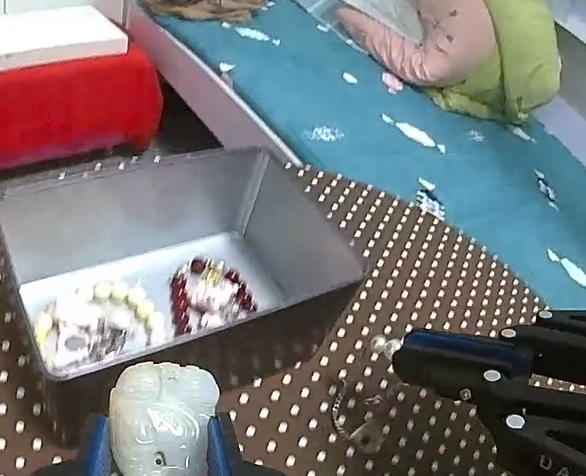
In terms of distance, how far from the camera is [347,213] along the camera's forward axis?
36.3cm

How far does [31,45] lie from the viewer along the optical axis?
1.058 meters

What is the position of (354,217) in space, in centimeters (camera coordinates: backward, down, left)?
(-36.2, -1.6, -4.6)

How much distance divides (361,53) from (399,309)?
4.377ft

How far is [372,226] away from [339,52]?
1189mm

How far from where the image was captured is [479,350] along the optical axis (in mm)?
197

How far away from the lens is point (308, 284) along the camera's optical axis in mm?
259

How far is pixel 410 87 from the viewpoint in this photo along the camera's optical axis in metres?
1.418

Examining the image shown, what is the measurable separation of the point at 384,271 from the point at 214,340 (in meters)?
0.182

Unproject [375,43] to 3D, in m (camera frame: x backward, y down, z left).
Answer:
(-1.447, -0.603, -0.285)

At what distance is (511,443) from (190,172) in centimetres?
18.9

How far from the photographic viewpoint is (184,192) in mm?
252

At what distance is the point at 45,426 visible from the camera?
186 mm

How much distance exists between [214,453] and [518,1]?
159.8 cm

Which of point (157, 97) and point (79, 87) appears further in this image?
point (157, 97)

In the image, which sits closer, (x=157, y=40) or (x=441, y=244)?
(x=441, y=244)

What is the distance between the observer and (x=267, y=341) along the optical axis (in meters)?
0.207

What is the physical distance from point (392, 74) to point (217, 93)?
595 mm

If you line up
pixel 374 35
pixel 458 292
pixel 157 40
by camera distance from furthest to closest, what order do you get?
1. pixel 374 35
2. pixel 157 40
3. pixel 458 292

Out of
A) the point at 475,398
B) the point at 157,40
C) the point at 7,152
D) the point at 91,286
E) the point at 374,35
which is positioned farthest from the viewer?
the point at 374,35

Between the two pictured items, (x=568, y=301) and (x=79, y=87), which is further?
(x=79, y=87)

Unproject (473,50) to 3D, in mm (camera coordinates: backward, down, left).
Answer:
(-1283, -538, -544)

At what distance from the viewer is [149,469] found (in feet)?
0.359
